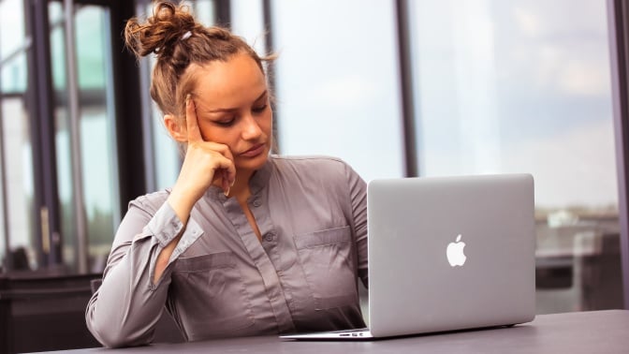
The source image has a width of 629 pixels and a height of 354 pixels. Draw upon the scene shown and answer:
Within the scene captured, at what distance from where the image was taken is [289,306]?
207cm

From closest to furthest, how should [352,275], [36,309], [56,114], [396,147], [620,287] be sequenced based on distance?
[352,275]
[36,309]
[620,287]
[396,147]
[56,114]

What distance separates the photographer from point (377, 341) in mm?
1684

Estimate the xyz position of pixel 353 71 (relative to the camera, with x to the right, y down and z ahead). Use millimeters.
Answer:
(195, -529, 4742)

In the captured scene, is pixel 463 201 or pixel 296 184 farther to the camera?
pixel 296 184

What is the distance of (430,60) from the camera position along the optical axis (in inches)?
170

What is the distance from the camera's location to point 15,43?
7344 millimetres

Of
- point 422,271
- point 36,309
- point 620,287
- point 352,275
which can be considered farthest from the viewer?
point 620,287

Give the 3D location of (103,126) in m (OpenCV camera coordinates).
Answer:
(-1.59, -0.38, 7.11)

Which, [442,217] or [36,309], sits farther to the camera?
[36,309]

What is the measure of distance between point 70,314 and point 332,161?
950mm

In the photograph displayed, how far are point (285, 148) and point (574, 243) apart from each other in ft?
6.76

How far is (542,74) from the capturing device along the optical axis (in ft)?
12.1

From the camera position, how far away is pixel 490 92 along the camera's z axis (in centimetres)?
399

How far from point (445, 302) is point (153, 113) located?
213 inches

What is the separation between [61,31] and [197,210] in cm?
537

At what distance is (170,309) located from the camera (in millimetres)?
2178

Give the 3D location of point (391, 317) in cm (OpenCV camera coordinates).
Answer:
(14, 25, 167)

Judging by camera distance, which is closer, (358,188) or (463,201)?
(463,201)

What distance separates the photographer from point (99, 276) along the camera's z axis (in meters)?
2.99

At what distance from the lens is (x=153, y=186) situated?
689 centimetres

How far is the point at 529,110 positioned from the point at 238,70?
2019 mm

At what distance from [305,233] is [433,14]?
238 centimetres
